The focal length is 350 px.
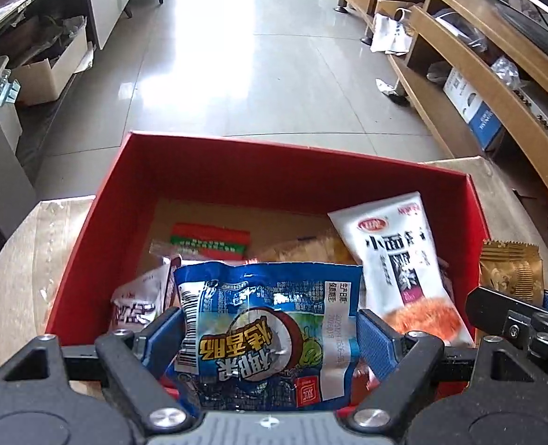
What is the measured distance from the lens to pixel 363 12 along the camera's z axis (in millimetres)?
1051

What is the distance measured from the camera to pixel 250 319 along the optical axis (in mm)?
127

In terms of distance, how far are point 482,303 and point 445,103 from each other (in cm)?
75.3

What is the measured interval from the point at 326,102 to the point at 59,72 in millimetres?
650

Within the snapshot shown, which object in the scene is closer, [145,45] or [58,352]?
[58,352]

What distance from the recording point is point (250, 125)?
77.3cm

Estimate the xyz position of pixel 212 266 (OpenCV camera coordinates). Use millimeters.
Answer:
(-25, 18, 137)

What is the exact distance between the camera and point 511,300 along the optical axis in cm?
10.8

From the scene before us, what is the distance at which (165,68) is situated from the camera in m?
0.905

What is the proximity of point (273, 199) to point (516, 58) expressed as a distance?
460mm

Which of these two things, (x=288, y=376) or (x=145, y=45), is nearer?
(x=288, y=376)

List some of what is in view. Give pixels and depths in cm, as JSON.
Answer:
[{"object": "white packet", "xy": [399, 255], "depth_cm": 21.1}, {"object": "blue snack packet", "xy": [266, 330], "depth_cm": 12.6}, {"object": "red box", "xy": [219, 152], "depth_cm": 25.2}]

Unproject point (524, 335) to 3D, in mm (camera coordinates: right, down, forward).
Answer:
(84, 37, 90)

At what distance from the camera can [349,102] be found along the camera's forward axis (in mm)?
874

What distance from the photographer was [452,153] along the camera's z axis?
610 mm

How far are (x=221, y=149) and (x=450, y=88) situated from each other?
724 mm

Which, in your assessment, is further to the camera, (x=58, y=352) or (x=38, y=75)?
(x=38, y=75)

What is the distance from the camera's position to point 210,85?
863mm
